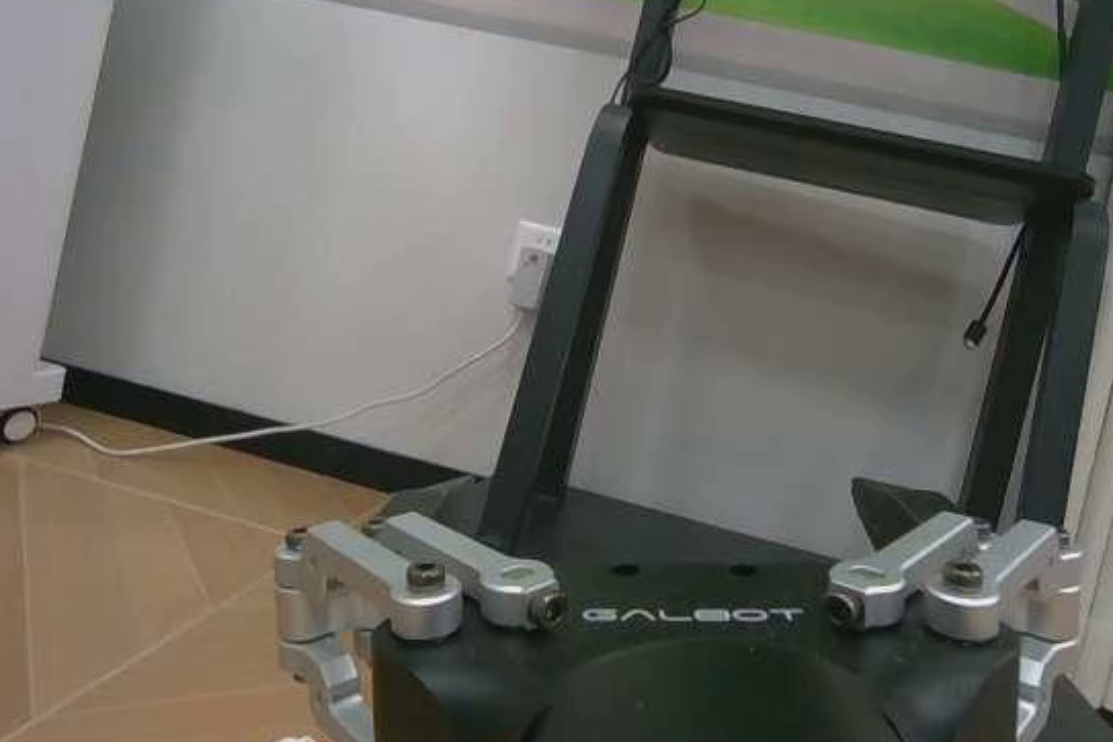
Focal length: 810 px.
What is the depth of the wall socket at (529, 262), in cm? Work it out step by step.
True span ≈ 12.2 cm
Edge pixels: (517, 307), (540, 226)
Apparent span = sqrt((540 - 517)^2 + (307 - 226)^2) = 84 px
Distance = focal length * true span / apparent span = 810 * 12.2 / 84 = 117.6 cm
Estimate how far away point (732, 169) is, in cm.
112.0
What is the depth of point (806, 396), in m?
1.119
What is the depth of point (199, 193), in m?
1.221
